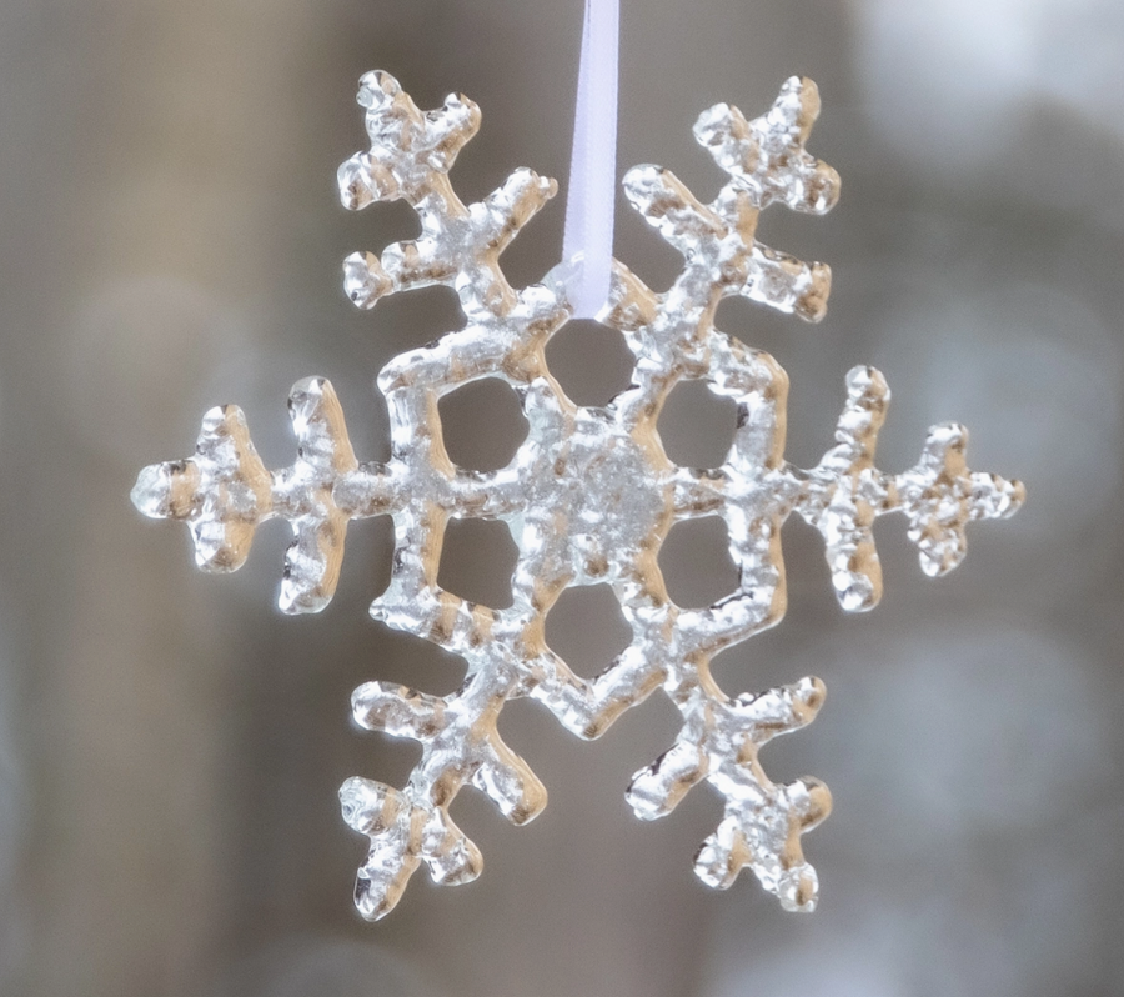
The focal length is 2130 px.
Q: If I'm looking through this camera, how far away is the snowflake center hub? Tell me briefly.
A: Close to 24.4 cm.
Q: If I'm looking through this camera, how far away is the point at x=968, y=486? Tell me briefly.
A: Close to 26.0 cm.
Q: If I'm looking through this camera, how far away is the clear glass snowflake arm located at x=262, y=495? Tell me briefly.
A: Close to 23.1 cm.
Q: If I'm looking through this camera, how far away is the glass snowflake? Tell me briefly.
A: Close to 24.3 cm.
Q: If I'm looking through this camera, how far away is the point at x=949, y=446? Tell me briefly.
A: Close to 25.9 cm.
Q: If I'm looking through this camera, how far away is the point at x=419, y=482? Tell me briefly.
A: Close to 23.9 cm.
